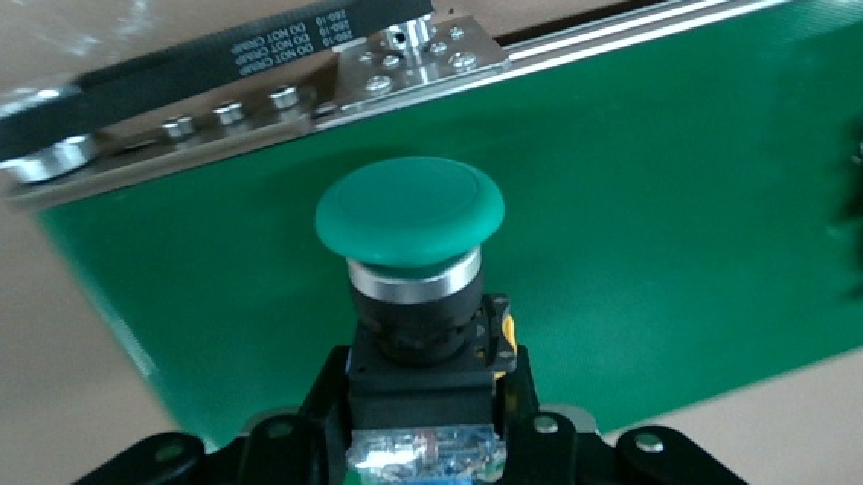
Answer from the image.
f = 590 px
- the green-capped button @ (x=406, y=211) z-depth: 12.2 cm.
- width across the green-capped button @ (x=406, y=211): 3.9 cm.
